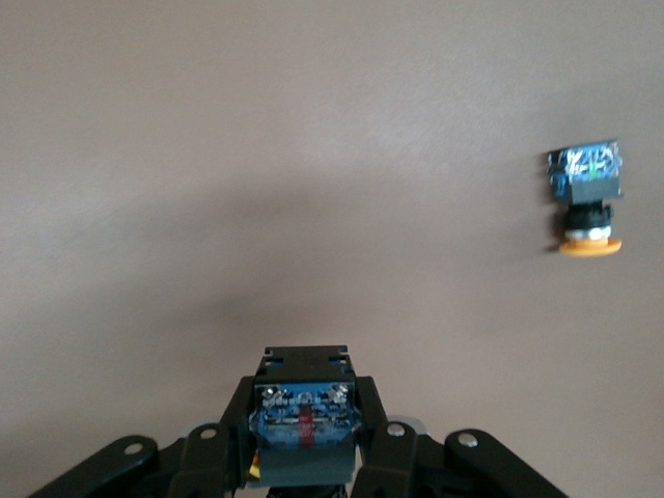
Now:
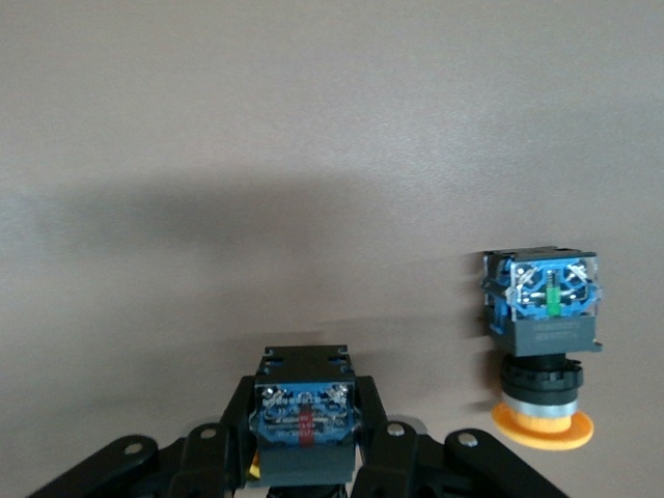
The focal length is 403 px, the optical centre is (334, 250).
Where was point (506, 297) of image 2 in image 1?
[565, 171]
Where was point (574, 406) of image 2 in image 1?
[609, 230]
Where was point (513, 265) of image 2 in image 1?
[568, 151]
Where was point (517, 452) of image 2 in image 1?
[576, 276]
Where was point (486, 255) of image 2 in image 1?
[549, 154]
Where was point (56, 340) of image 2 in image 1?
[301, 226]
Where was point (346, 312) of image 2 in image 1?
[467, 195]
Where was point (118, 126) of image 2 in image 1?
[334, 97]
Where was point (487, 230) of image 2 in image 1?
[549, 138]
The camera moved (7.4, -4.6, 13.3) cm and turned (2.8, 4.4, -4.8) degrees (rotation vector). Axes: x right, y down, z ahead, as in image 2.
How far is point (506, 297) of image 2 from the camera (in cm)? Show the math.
Same point in image 1: (565, 171)
Lens distortion: small
With the camera's turn undone = (565, 171) rotated by (-2.8, -4.4, 4.8) degrees = (529, 211)
Parallax in y = 211 - 297 = -86 px
Pixels from centre = 211 - 250 = -39 px
Depth = (focal length * move down - pixels from centre * move ahead) / parallax = (403 * (-4.6) - (-39) * 13.3) / (-86) = (-1853.8 - (-518.7)) / (-86) = -1335.1 / (-86) = 15.5 cm
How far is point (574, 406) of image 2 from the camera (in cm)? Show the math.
Same point in image 1: (609, 230)
Lens distortion: small
With the camera's turn undone = (609, 230) rotated by (-2.8, -4.4, 4.8) degrees = (566, 271)
Parallax in y = 271 - 406 = -135 px
Pixels from centre = 271 - 250 = 21 px
Depth = (focal length * move down - pixels from centre * move ahead) / parallax = (403 * (-4.6) - 21 * 13.3) / (-135) = (-1853.8 - 279.3) / (-135) = -2133.1 / (-135) = 15.8 cm
